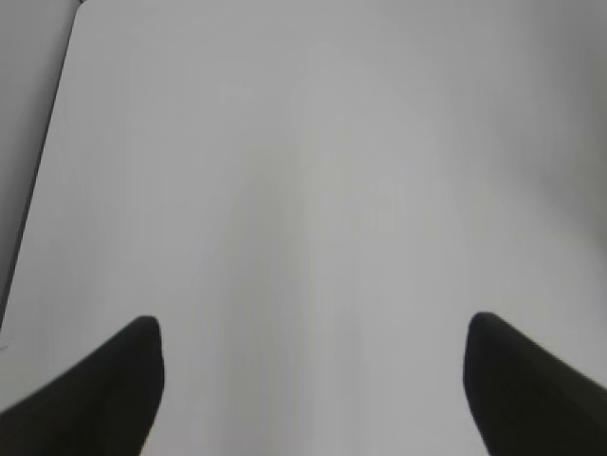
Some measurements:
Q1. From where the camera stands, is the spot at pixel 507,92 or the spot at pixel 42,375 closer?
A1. The spot at pixel 42,375.

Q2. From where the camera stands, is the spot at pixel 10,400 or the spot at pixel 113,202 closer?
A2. The spot at pixel 10,400.

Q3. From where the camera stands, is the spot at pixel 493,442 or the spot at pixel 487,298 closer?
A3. The spot at pixel 493,442.

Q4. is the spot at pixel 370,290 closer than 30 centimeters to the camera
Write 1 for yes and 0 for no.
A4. 0

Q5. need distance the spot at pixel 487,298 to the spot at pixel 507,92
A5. Approx. 22.4 centimeters.

